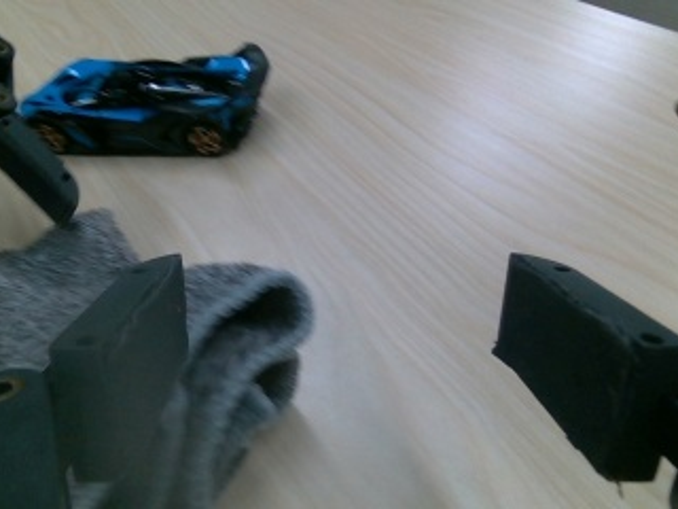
estimated depth of the spot at pixel x=354, y=348 (inches) ... 6.8
line length the spot at pixel x=191, y=255 to the spot at pixel x=30, y=107 (inches) ... 5.3
depth at the spot at pixel x=568, y=206 (inches) ... 8.9
the spot at pixel x=255, y=200 camera range (inches) ... 8.9
the spot at pixel x=30, y=107 camera distance (inches) ... 9.4
measured depth of the spot at pixel x=268, y=41 (inches) ... 13.4
less depth (the spot at pixel x=191, y=255 vs the spot at pixel x=221, y=79) ... spot at pixel x=191, y=255
distance the spot at pixel x=568, y=206 to the spot at pixel x=268, y=41 (inches) ... 9.5
